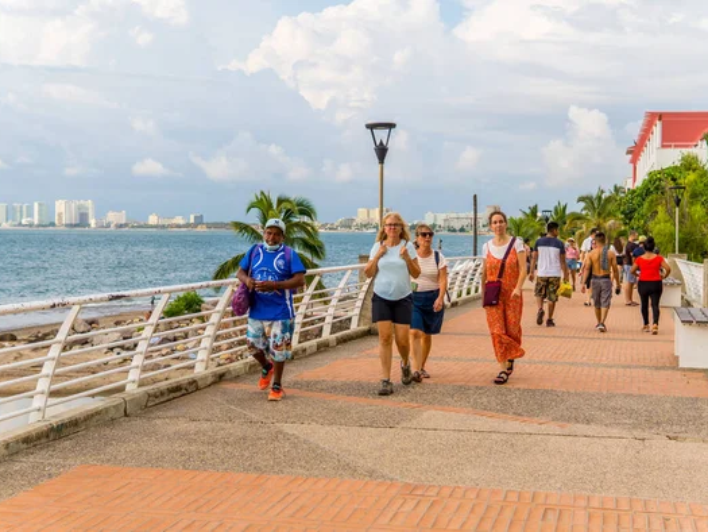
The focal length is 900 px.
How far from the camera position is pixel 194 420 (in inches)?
297

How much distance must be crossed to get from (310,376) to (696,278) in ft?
46.7

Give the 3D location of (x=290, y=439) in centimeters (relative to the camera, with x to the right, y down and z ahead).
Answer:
(-48, 131, 681)

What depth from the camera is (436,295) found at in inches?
385

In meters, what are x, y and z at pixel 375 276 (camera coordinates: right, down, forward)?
(0.21, 0.10, 8.81)

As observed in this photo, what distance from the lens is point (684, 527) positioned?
479 centimetres

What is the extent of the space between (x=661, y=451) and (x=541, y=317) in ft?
33.4

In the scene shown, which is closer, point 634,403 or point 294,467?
point 294,467

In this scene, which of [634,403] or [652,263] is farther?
[652,263]

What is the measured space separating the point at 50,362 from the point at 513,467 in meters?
3.61

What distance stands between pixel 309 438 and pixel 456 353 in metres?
5.85

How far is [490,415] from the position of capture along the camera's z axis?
7.77 meters

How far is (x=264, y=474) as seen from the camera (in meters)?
5.83

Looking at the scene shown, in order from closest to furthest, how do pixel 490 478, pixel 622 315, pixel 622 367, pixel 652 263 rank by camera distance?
pixel 490 478, pixel 622 367, pixel 652 263, pixel 622 315

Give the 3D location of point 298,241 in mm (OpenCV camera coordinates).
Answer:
(-1738, -784, 28324)

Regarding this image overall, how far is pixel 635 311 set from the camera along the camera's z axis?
1981 centimetres

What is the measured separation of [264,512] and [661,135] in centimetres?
8004

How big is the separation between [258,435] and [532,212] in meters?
71.7

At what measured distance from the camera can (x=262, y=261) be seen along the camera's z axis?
27.2ft

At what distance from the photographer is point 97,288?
69.0 meters

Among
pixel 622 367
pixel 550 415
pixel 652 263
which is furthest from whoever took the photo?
pixel 652 263

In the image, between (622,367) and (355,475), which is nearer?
(355,475)

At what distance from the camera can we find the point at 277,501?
17.2ft
